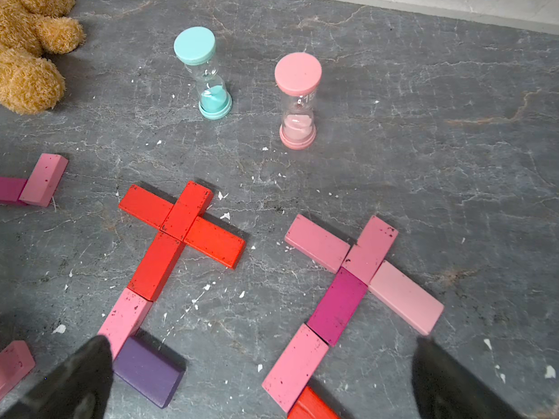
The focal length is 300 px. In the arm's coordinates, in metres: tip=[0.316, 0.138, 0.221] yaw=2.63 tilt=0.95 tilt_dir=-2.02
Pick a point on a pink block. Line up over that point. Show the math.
Pink block: pixel (126, 317)
Where the gripper would land: (287, 349)
Error right in the picture ≈ -0.153 m
Error up in the picture ≈ 0.024 m
Picture right, in the arm's axes = (cos(yaw), sin(yaw)) = (cos(2.63), sin(2.63)) = (-0.872, 0.490)
Picture up, in the arm's axes = (-sin(yaw), cos(yaw)) = (-0.490, -0.872)
Move = error right × picture right + error up × picture up = -0.153 × (-0.872, 0.490) + 0.024 × (-0.490, -0.872) = (0.122, -0.096) m
Target = tip + move = (0.316, 0.138) + (0.122, -0.096) = (0.438, 0.042) m
Length of the move = √(0.122² + (-0.096)²) = 0.155 m
Lined up already (within 0.02 m)? 0.155 ≥ 0.02, so no
